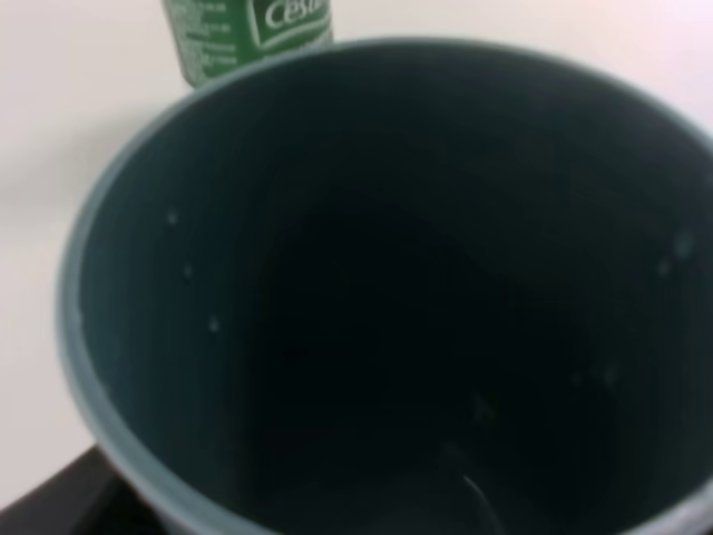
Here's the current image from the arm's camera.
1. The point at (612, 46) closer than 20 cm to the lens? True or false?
false
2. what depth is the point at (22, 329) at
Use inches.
~9.2 in
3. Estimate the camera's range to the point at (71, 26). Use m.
~0.389 m
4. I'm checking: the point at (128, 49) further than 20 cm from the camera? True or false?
true
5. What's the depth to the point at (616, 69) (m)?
~0.338 m
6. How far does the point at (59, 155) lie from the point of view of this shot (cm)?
~30.5 cm
